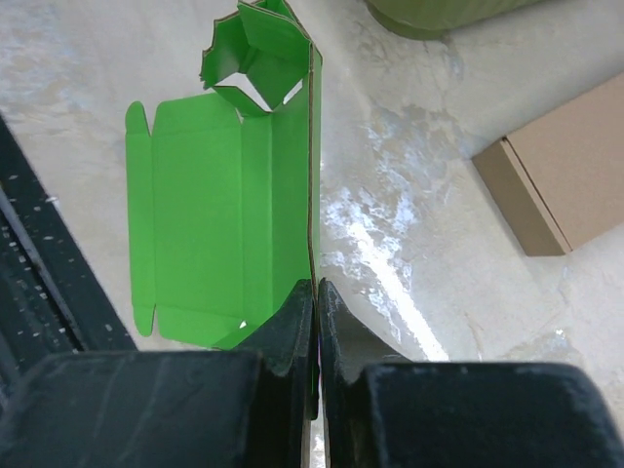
[request] how far away is the surface at (591, 305) from the camera in this shot
[reply] 0.306m.
[request] From the viewpoint of this shot, is the surface at (28, 278) under 0.7m away?
[reply] Yes.
[request] Work out how far the surface at (558, 312) is from the camera's viewpoint.
[reply] 0.306m.
[request] Is the distance from the camera to the surface at (401, 371) smaller than the distance from the camera to the surface at (166, 39)?
[reply] Yes.
[request] From this vantage point, how far off is the surface at (337, 244)?
[reply] 0.310m.
[request] From this vantage point, how far off is the surface at (441, 306)?
[reply] 0.306m.
